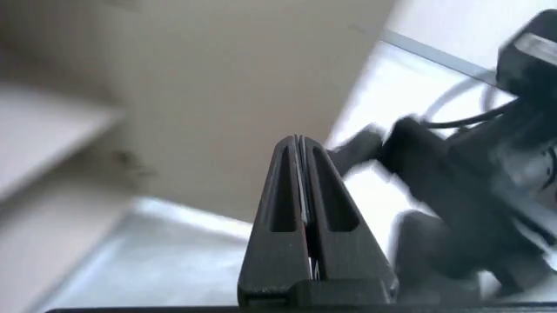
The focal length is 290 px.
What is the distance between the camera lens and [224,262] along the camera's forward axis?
32.21 inches

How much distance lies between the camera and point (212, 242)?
2.770 feet

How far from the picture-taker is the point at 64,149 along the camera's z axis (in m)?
0.42

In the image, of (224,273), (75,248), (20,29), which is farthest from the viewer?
(224,273)

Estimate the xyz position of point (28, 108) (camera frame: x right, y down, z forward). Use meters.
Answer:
(-0.399, -0.083, 0.446)

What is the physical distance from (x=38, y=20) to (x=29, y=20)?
22 mm

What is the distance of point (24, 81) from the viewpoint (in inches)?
18.91

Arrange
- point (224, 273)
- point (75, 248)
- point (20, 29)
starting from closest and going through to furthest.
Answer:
point (20, 29) < point (75, 248) < point (224, 273)

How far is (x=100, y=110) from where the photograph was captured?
1.560 ft

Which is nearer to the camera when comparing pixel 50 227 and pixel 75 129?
pixel 75 129

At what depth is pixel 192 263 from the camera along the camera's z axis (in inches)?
31.15

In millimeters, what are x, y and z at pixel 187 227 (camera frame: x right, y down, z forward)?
(-271, 201, 843)

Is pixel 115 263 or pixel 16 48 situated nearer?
pixel 16 48

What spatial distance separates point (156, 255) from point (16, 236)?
30.9cm

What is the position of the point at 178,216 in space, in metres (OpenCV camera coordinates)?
(-0.296, 0.167, 0.841)

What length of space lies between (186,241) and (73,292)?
0.919 feet

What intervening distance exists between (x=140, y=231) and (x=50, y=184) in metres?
0.25

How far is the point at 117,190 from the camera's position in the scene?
2.218 feet

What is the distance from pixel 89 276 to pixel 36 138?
439 millimetres

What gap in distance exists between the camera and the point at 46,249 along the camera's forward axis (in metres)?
0.56

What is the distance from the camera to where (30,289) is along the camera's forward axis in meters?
0.52

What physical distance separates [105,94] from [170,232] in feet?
1.58
